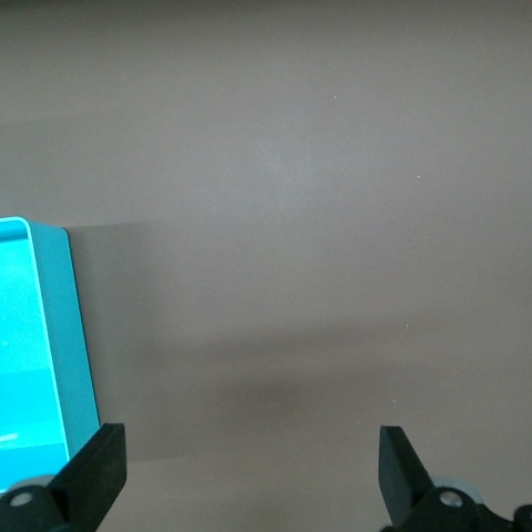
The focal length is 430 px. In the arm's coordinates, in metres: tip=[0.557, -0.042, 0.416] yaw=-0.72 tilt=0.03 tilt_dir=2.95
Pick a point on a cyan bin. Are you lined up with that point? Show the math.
Cyan bin: pixel (58, 333)
Going straight down, the gripper lands at: (282, 284)
Offset right in the image: about -0.267 m
Offset up in the image: about -0.044 m
Image right, in the arm's axes = (cos(yaw), sin(yaw)) = (cos(-0.72), sin(-0.72)) = (0.752, -0.659)
Image up, in the arm's axes = (-sin(yaw), cos(yaw)) = (0.659, 0.752)
Move = offset right * image right + offset up * image up = -0.267 * (0.752, -0.659) + (-0.044) * (0.659, 0.752) = (-0.230, 0.143) m
New position = tip + move = (0.557, -0.042) + (-0.230, 0.143) = (0.327, 0.101) m
Length of the move = sqrt((-0.230)^2 + 0.143^2) = 0.271 m
Lined up (within 0.02 m)? 0.271 >= 0.02, so no
